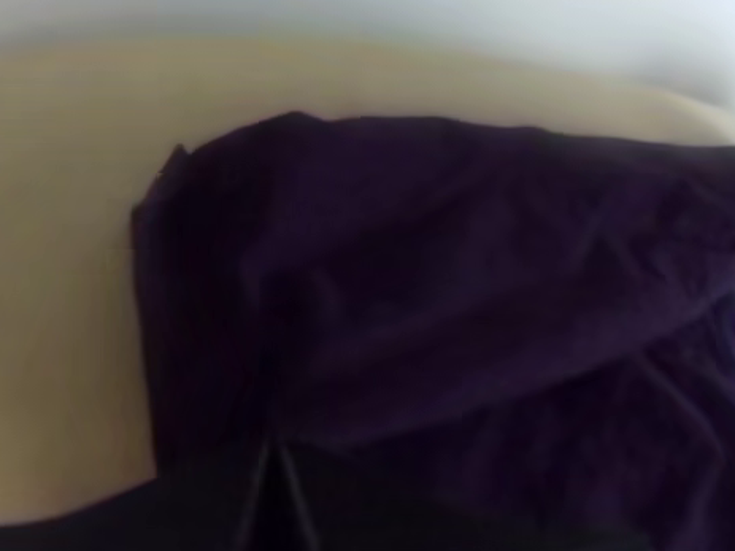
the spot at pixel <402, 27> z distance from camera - 48 centimeters
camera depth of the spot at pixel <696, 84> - 64 centimeters
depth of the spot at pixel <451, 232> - 22 centimeters
